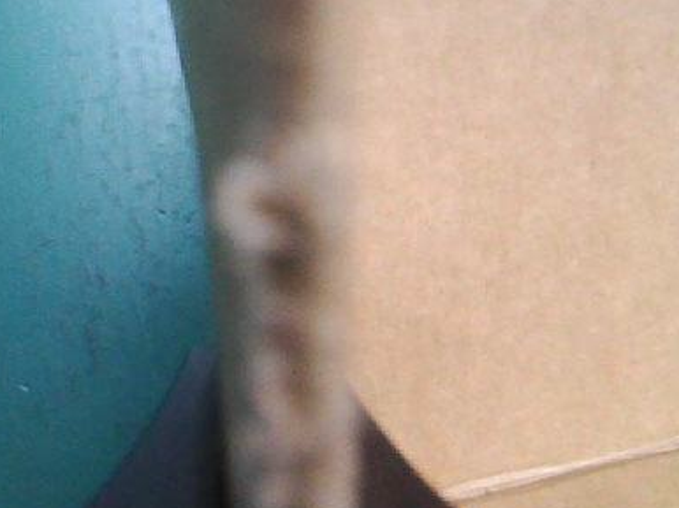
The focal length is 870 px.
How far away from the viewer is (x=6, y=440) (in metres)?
0.30

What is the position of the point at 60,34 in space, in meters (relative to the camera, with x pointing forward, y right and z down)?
(0.299, -0.100, -0.079)

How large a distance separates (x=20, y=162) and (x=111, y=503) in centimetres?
24.3

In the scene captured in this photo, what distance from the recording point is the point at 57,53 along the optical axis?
0.30m

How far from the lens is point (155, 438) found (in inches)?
3.61

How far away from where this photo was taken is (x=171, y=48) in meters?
0.30

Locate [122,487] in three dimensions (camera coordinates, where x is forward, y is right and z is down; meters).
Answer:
(0.082, -0.020, 0.022)

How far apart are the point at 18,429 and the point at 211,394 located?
0.23 metres

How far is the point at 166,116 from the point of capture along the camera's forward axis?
0.30m

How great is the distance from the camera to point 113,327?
30.2 centimetres

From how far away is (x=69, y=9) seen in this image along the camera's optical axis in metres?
0.30

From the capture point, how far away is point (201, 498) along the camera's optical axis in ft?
0.27

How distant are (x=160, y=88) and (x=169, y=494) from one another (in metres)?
0.24

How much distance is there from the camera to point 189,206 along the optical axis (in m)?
0.30

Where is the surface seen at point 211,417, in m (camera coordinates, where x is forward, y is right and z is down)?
(0.095, -0.014, 0.018)
